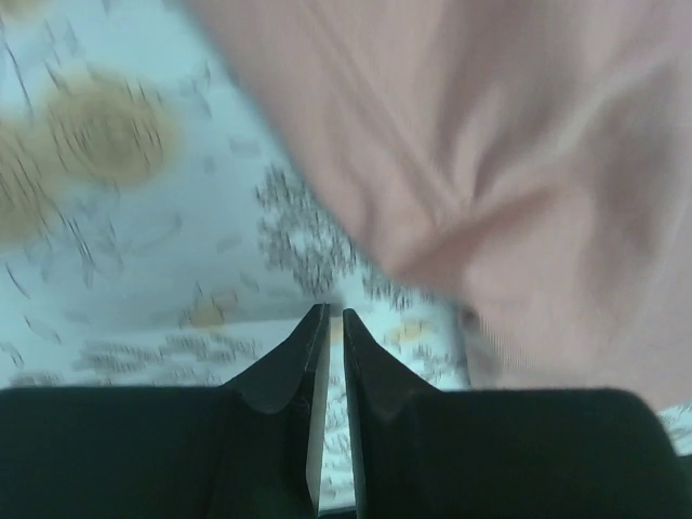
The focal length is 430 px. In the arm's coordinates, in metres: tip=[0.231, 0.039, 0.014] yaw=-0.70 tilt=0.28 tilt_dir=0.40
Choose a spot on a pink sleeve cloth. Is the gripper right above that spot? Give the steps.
Pink sleeve cloth: pixel (495, 145)
Going straight down, the gripper lands at: (332, 306)
Offset right in the picture ≈ 0.044 m
Offset up in the picture ≈ 0.062 m
Picture right, in the arm's axes = (cos(yaw), sin(yaw)) = (cos(-0.70), sin(-0.70)) = (0.765, -0.644)
Picture up, in the arm's axes = (-sin(yaw), cos(yaw)) = (0.644, 0.765)
Move = offset right × picture right + offset up × picture up = 0.044 × (0.765, -0.644) + 0.062 × (0.644, 0.765) = (0.074, 0.019) m
Goal = tip + move = (0.231, 0.039) + (0.074, 0.019) = (0.305, 0.058) m
Distance to move = √(0.074² + 0.019²) = 0.076 m
Lined up (within 0.02 m)? 0.076 ≥ 0.02, so no
